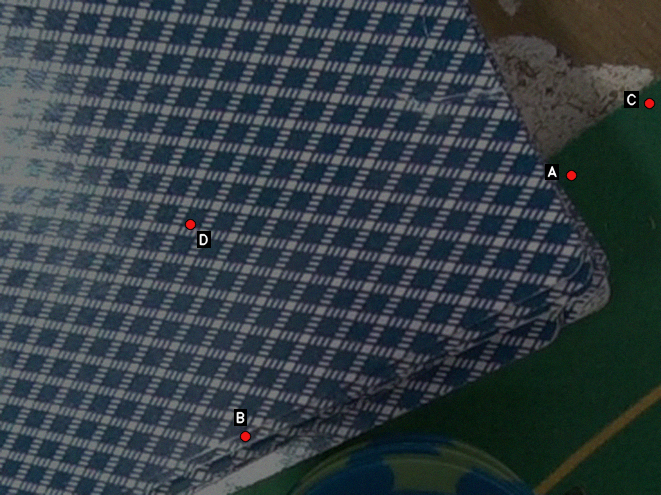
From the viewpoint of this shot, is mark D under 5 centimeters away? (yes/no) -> No.
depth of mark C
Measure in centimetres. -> 9.5 centimeters.
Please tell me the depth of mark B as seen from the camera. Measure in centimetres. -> 8.5 centimeters.
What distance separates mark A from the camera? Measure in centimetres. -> 9.8 centimeters.
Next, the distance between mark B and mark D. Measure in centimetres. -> 2.6 centimeters.
